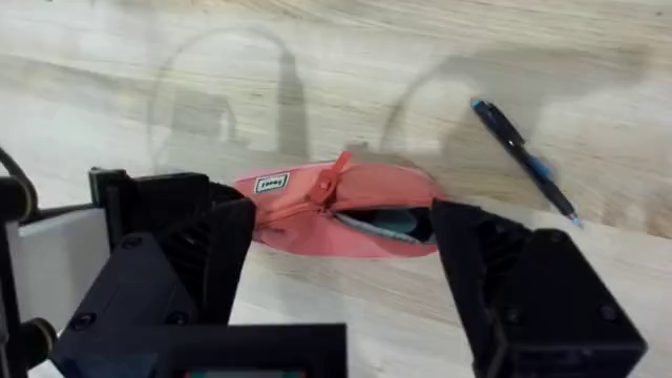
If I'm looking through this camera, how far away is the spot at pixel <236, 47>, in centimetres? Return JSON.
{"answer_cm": 40}
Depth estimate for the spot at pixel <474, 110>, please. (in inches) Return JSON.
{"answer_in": 14}
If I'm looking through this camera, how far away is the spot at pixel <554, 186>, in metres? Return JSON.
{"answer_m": 0.34}
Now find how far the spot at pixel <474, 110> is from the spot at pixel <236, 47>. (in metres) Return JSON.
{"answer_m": 0.25}
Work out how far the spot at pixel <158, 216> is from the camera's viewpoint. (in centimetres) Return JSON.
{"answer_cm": 29}
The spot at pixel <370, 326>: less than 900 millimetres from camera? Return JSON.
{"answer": true}
